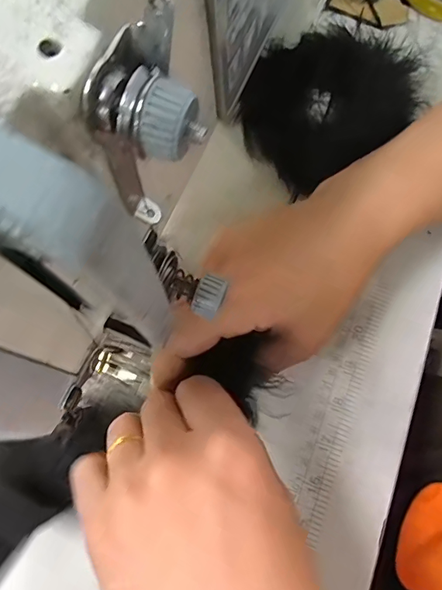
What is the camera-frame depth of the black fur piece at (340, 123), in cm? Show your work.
Edge pixels: (248, 154), (403, 49)
True size parallel to the image plane ≈ 14.0 cm
Apparent size = √((403 - 248)² + (154 - 49)²) = 187 px
Focal length ≈ 430 px
Distance = focal length · true size / apparent size = 430 · 14.0 / 187 = 32.2 cm
